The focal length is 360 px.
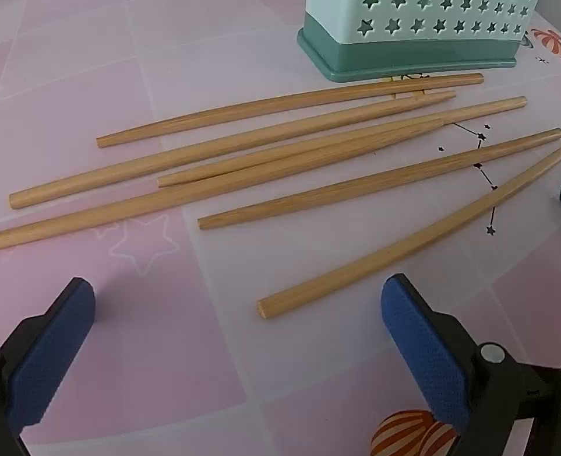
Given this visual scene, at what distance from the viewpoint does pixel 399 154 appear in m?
0.160

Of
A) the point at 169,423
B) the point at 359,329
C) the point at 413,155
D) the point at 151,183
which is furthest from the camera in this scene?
the point at 413,155

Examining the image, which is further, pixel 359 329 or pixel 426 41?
pixel 426 41

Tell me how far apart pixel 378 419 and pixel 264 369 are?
0.136 feet

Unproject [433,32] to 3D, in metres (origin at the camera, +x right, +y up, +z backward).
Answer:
(0.095, 0.111, -0.176)

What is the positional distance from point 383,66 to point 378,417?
177 mm

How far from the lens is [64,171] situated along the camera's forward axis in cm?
13.8

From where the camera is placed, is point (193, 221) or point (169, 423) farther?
point (193, 221)

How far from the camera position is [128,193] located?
136 millimetres

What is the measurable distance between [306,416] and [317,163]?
0.326 feet

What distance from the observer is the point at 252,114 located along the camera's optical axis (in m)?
0.163

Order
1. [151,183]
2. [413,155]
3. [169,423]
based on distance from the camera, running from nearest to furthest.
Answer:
[169,423]
[151,183]
[413,155]

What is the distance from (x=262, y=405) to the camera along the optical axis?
10.2cm

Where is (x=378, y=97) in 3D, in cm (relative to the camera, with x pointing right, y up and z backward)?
(5.6, 7.0, -18.2)

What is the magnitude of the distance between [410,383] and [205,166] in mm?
114

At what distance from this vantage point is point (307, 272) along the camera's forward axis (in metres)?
0.126

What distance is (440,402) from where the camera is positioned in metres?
0.074

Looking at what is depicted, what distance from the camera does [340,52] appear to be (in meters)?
0.170

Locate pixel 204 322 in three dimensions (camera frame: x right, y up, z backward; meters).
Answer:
(-0.024, -0.031, -0.114)

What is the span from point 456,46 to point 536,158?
87 millimetres

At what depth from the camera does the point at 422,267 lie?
0.429ft

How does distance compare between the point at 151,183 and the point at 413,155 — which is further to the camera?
the point at 413,155
